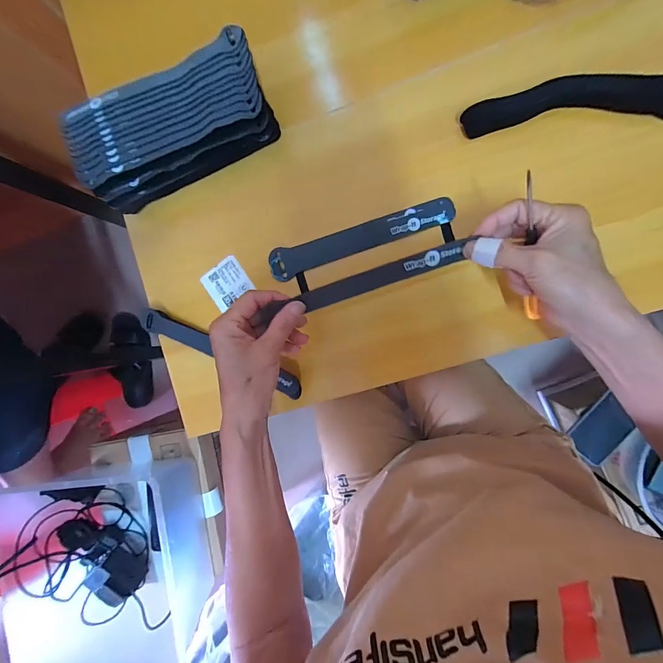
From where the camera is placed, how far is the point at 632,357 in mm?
248

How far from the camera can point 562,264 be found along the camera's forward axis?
0.242 metres

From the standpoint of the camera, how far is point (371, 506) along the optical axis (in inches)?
14.86

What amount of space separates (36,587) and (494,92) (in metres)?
0.960

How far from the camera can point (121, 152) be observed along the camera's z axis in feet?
1.114

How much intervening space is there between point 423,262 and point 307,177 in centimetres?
17.7

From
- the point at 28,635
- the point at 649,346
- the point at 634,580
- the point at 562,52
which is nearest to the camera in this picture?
the point at 634,580

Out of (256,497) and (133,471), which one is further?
(133,471)

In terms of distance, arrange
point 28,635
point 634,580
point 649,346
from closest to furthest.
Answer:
point 634,580 → point 649,346 → point 28,635

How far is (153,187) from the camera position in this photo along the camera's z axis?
37.2cm

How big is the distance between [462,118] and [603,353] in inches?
10.15

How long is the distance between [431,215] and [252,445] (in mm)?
281

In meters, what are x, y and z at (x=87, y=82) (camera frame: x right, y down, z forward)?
(-0.295, -0.300, 0.411)

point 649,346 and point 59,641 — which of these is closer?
point 649,346

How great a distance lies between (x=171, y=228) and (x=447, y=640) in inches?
16.93

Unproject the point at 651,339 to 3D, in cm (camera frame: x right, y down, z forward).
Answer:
(22.2, 0.5, 23.7)

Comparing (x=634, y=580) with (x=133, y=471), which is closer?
(x=634, y=580)

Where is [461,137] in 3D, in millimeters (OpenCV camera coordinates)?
(133, -199, 350)

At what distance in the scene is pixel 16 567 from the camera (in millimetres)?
548

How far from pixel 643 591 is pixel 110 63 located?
2.210 feet

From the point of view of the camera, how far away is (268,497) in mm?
298

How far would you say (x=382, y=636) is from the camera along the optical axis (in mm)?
213

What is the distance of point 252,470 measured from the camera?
28.3 cm
